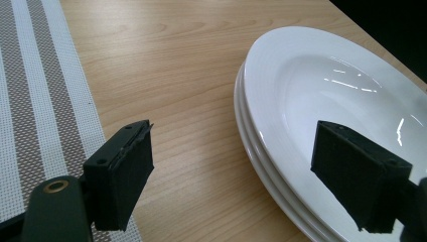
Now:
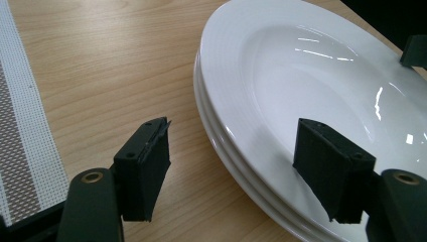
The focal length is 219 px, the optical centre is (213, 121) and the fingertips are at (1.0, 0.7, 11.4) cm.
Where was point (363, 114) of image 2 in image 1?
[383, 140]
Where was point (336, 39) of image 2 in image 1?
[363, 71]
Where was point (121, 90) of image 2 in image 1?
[164, 108]
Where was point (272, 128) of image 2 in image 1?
[301, 148]
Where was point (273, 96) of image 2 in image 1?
[301, 120]
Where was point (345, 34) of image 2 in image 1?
[370, 66]
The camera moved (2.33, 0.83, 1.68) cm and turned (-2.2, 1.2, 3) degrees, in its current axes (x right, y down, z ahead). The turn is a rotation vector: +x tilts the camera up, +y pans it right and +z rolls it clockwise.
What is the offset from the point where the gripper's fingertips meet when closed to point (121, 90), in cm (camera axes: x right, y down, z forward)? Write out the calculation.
Same point in image 1: (164, 108)
Lens distortion: small
With the camera's turn undone = (164, 108) rotated by (2.2, -1.2, -3) degrees = (158, 102)
Disparity in x = 158 − 121 = 37 px
Pixels from centre = 158 − 213 = -55 px
Depth = (focal length × move right − pixels from centre × move ahead) ÷ disparity = (219 × 2.33 − (-55) × 1.68) ÷ 37 = (510.27 − (-92.4)) ÷ 37 = 602.67 ÷ 37 = 16.3 cm
Right of the camera = (x − centre x) × depth ÷ focal length = (121 − 213) × 16.3 ÷ 219 = -6.8 cm
Down from the camera = (y − centre y) × depth ÷ focal length = (90 − 121) × 16.3 ÷ 219 = -2.3 cm
Offset = (right, down, depth) − fingertips = (-6.8, -2.3, 16.3) − (1.0, 0.7, 11.4) = (-7.8, -3.0, 4.9) cm
Would closing now pinch that exact spot? no
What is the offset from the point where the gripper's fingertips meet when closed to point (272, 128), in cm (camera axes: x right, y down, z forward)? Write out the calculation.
Same point in image 1: (301, 148)
Lens distortion: small
With the camera's turn undone = (301, 148) rotated by (2.2, -1.2, -3) degrees = (296, 135)
Disparity in x = 296 − 272 = 24 px
Pixels from centre = 296 − 213 = 83 px
Depth = (focal length × move right − pixels from centre × move ahead) ÷ disparity = (219 × 2.33 − 83 × 1.68) ÷ 24 = (510.27 − 139.44) ÷ 24 = 370.83 ÷ 24 = 15.5 cm
Right of the camera = (x − centre x) × depth ÷ focal length = (272 − 213) × 15.5 ÷ 219 = 4.2 cm
Down from the camera = (y − centre y) × depth ÷ focal length = (128 − 121) × 15.5 ÷ 219 = 0.5 cm
Offset = (right, down, depth) − fingertips = (4.2, 0.5, 15.5) − (1.0, 0.7, 11.4) = (3.2, -0.2, 4.1) cm
Would closing now pinch that exact spot? no
